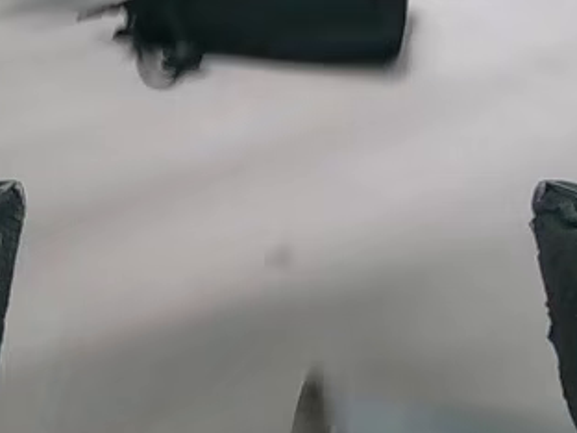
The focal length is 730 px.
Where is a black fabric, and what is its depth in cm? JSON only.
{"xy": [198, 4], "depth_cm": 39.5}
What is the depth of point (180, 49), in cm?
36.7
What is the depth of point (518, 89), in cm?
35.4
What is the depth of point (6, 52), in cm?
37.8
